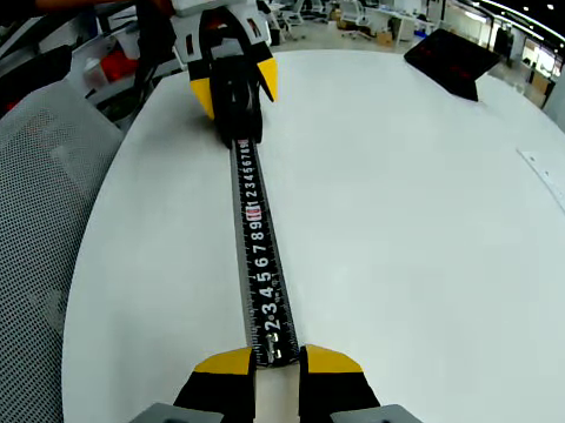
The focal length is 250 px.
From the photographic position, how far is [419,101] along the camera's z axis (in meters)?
0.309

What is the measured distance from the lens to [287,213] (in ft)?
0.614

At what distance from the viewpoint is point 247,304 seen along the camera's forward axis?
0.470 ft

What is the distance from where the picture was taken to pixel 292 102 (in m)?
0.303

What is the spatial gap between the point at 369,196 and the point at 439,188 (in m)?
0.075

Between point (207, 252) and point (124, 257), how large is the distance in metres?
0.075

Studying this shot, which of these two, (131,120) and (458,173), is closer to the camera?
(458,173)

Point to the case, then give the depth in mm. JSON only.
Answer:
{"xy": [236, 98], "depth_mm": 217}

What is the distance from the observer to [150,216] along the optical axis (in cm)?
19.6

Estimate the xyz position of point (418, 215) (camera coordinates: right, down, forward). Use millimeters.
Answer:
(108, 2, 178)

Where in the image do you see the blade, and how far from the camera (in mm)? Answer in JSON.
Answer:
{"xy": [259, 280], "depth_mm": 143}

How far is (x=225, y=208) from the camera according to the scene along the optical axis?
0.638 feet

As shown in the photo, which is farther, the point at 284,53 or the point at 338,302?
the point at 284,53

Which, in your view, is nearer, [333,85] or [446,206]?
[446,206]

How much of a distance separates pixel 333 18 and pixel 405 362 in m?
5.478

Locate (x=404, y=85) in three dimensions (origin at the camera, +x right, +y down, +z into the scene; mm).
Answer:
(207, -218, 349)

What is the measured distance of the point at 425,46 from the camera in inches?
17.11

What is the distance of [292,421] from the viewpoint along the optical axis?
0.097 metres

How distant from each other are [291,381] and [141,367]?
9.4cm
